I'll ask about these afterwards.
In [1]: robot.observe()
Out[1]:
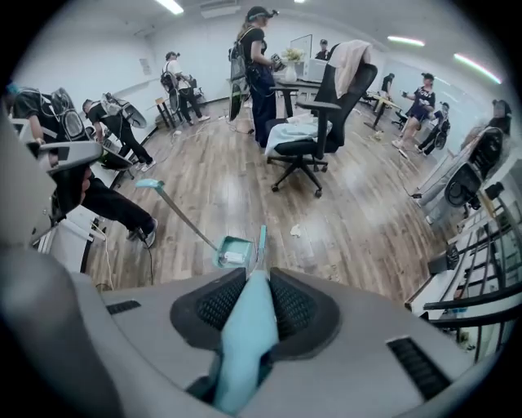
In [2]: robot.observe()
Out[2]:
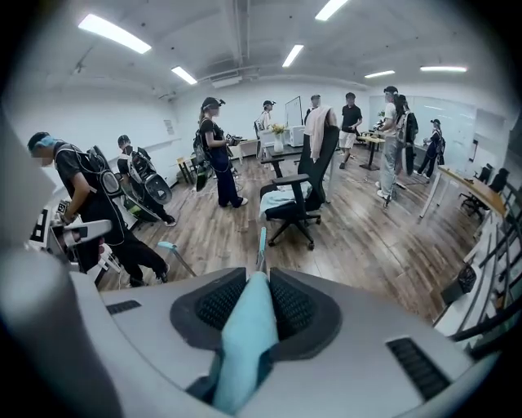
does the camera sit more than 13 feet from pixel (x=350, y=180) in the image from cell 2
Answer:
Nope.
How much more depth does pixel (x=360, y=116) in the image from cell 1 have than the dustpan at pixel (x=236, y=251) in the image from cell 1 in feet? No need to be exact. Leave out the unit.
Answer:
5
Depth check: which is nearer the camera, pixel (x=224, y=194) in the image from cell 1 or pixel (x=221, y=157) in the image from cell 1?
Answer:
pixel (x=224, y=194) in the image from cell 1
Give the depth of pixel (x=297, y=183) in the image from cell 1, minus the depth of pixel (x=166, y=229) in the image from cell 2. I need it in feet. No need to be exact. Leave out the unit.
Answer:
-2
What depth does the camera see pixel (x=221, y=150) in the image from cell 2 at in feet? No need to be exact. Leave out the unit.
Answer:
5
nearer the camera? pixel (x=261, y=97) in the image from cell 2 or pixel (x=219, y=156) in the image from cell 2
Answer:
pixel (x=219, y=156) in the image from cell 2
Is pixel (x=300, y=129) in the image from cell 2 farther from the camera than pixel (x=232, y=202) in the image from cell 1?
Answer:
Yep.
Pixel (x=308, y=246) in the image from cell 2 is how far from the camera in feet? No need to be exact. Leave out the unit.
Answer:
4
